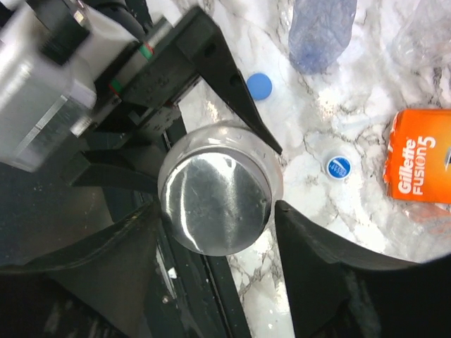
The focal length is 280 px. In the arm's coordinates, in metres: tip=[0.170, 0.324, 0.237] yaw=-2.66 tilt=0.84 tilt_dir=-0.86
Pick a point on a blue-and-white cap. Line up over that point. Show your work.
Blue-and-white cap: at (337, 167)
Going straight down, the gripper lands at: (216, 207)
Error right in the image ≈ 0.087 m
Error up in the image ≈ 0.011 m
Image right, in the arm's axes = (cos(yaw), sin(yaw)) = (cos(-2.66), sin(-2.66)) = (-0.886, -0.463)
Image up, in the arm's axes = (-sin(yaw), cos(yaw)) = (0.463, -0.886)
Move = error right · image right + error up · image up = 0.087 · (-0.886, -0.463) + 0.011 · (0.463, -0.886) = (-0.072, -0.050) m
New position = tip + move = (0.170, 0.324) + (-0.072, -0.050) = (0.098, 0.274) m
Distance to move = √((-0.072)² + (-0.050)²) = 0.088 m
Already lined up (within 0.02 m)? 0.088 ≥ 0.02, so no
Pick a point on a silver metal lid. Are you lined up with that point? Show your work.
Silver metal lid: at (215, 203)
Going straight down, the gripper lands at: (216, 207)
Error right in the image ≈ 0.006 m
Error up in the image ≈ 0.005 m
Image right, in the arm's axes = (cos(yaw), sin(yaw)) = (cos(-2.66), sin(-2.66)) = (-0.886, -0.463)
Image up, in the arm's axes = (-sin(yaw), cos(yaw)) = (0.463, -0.886)
Move = error right · image right + error up · image up = 0.006 · (-0.886, -0.463) + 0.005 · (0.463, -0.886) = (-0.003, -0.007) m
New position = tip + move = (0.170, 0.324) + (-0.003, -0.007) = (0.167, 0.317) m
Distance to move = √((-0.003)² + (-0.007)²) = 0.008 m
Lined up (within 0.02 m)? 0.008 < 0.02, so yes
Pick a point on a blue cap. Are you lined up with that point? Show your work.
Blue cap: at (259, 85)
Going straight down, the gripper lands at: (216, 207)
Error right in the image ≈ -0.005 m (measured parallel to the ground, though from here the point appears right of the landing spot)
Error up in the image ≈ 0.114 m
Image right, in the arm's axes = (cos(yaw), sin(yaw)) = (cos(-2.66), sin(-2.66)) = (-0.886, -0.463)
Image up, in the arm's axes = (-sin(yaw), cos(yaw)) = (0.463, -0.886)
Move = error right · image right + error up · image up = -0.005 · (-0.886, -0.463) + 0.114 · (0.463, -0.886) = (0.057, -0.099) m
New position = tip + move = (0.170, 0.324) + (0.057, -0.099) = (0.227, 0.225) m
Distance to move = √(0.057² + (-0.099)²) = 0.114 m
Lined up (within 0.02 m)? 0.114 ≥ 0.02, so no
